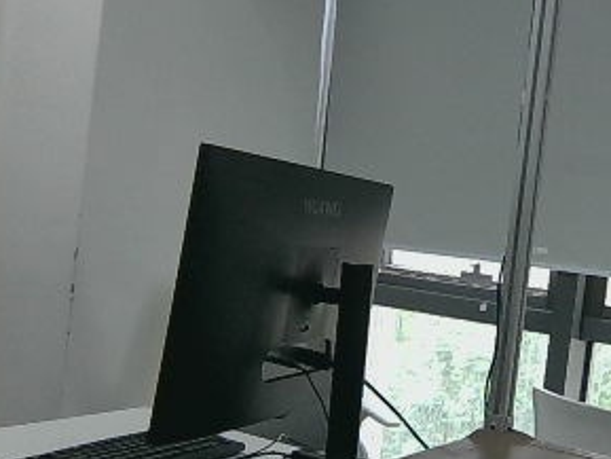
1. which one closer to camera, the spot at pixel (132, 457) or the spot at pixel (117, 240)? Answer in a sentence.
The nearer one is the spot at pixel (132, 457).
2. Which is closer: the spot at pixel (311, 303), the spot at pixel (34, 282)? Answer in a sentence.
The spot at pixel (311, 303) is closer to the camera.
3. Please report the distance between the lens and the spot at pixel (161, 72). Roughly is fine. Tell me briefly.
2.5 meters from the camera.
4. distance from camera to the spot at pixel (70, 147)? Roughly is fine. Answer in a sentence.
I'd say 2.4 meters.
